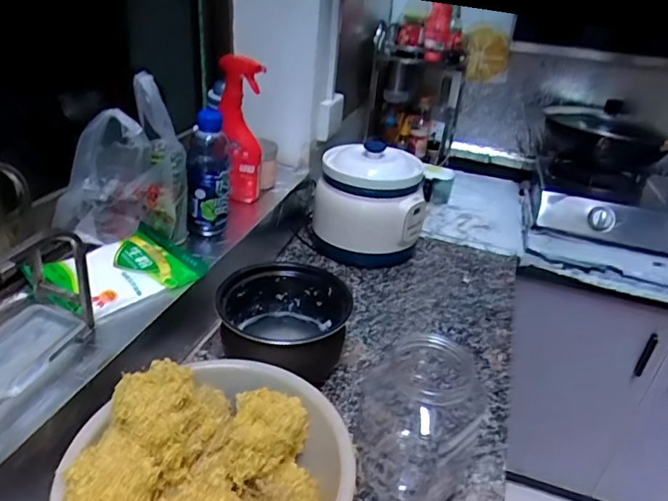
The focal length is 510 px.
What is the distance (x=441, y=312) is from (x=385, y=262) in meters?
0.175

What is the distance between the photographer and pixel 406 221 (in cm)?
103.6

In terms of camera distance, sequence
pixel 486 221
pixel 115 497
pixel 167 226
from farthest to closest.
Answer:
pixel 486 221 → pixel 167 226 → pixel 115 497

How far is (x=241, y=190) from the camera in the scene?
3.223 ft

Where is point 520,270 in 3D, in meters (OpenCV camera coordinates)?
(0.418, 0.045, 1.138)

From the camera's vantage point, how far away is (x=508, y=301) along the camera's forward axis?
1.002 meters

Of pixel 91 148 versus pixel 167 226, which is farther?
pixel 167 226

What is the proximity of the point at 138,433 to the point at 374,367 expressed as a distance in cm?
39.3

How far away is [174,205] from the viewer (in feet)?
2.510

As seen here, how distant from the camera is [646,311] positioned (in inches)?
43.07

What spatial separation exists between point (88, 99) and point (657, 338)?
140.3 centimetres

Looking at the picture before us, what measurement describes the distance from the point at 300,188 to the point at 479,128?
2.577 feet

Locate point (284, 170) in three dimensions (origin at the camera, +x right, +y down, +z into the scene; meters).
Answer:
(-0.108, -0.175, 1.119)

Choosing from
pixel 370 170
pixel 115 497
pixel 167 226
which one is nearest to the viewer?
pixel 115 497

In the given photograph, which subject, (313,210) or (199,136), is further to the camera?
(313,210)

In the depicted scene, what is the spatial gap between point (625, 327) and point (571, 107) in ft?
1.965

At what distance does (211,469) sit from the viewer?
1.895 ft

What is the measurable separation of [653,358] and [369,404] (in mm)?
807

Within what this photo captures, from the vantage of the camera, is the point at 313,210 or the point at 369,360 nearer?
the point at 369,360

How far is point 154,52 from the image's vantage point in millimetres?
1103

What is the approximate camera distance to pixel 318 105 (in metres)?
1.102

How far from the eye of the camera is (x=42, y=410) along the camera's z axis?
55.1 cm

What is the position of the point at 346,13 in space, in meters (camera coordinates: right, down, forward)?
(0.034, -0.629, 1.347)
